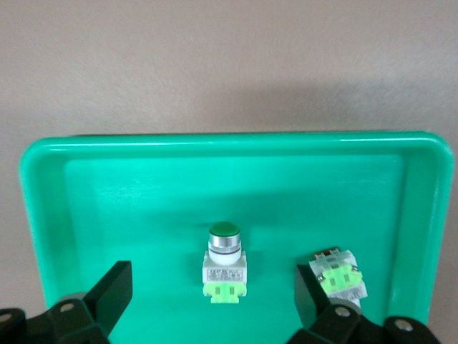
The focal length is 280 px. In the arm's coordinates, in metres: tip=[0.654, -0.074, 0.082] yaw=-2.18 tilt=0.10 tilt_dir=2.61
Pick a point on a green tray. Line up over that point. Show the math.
Green tray: pixel (140, 200)
Spot straight below the gripper: (217, 238)
Offset right in the picture ≈ -0.067 m
Offset up in the picture ≈ 0.026 m
Picture right, in the arm's axes = (cos(yaw), sin(yaw)) = (cos(-2.18), sin(-2.18)) = (-0.572, -0.820)
Picture up, in the arm's axes = (-sin(yaw), cos(yaw)) = (0.820, -0.572)
Move = offset right · picture right + offset up · picture up = -0.067 · (-0.572, -0.820) + 0.026 · (0.820, -0.572) = (0.060, 0.040) m
New position = tip + move = (0.654, -0.074) + (0.060, 0.040) = (0.714, -0.034) m
Distance to move = √(0.060² + 0.040²) = 0.072 m
Lined up before the move (within 0.02 m)? 0.072 ≥ 0.02, so no
